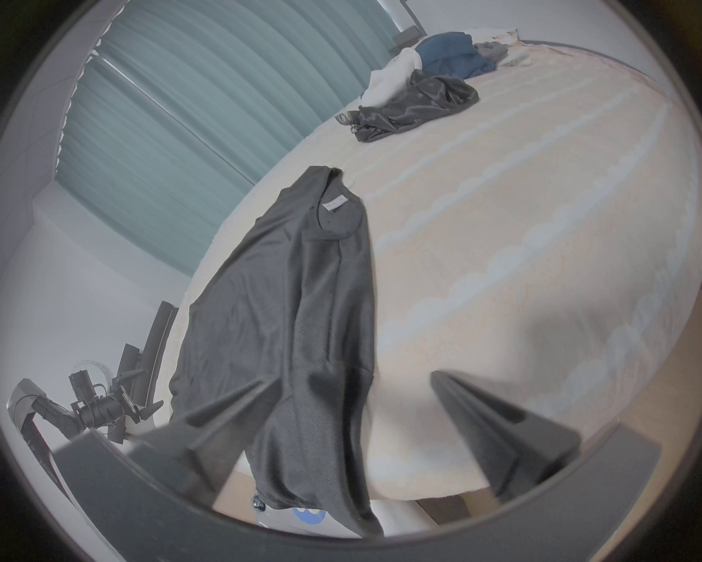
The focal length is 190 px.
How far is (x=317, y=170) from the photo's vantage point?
0.33 metres

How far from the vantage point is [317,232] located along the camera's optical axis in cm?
22.2

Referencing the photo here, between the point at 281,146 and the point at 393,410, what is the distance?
1.77 m

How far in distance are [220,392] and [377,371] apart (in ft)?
0.75

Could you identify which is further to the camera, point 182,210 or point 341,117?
point 182,210

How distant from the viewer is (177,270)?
6.502 feet

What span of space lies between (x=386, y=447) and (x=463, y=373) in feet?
0.20

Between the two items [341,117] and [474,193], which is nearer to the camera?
[474,193]

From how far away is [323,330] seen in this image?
13.6cm

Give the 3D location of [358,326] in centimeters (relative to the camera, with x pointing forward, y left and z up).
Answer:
(13.3, -0.6, -3.2)

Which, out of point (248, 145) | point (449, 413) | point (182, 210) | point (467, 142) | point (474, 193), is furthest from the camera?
point (182, 210)

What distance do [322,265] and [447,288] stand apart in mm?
113

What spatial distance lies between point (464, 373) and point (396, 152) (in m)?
0.27

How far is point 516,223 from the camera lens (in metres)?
0.10

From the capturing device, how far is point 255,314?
0.762 feet

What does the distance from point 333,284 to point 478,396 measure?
0.13 meters

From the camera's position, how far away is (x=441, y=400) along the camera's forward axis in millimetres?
80

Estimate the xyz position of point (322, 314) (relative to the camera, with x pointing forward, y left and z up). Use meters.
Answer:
(0.145, 0.021, -0.026)

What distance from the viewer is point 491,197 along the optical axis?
12.0cm

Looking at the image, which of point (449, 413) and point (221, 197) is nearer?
point (449, 413)

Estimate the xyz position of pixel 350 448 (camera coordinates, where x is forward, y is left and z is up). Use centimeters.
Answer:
(9.4, 0.0, -10.4)

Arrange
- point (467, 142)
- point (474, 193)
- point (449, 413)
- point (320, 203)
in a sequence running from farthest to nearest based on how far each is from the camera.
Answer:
point (320, 203) > point (467, 142) > point (474, 193) > point (449, 413)

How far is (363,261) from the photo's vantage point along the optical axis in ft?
0.53
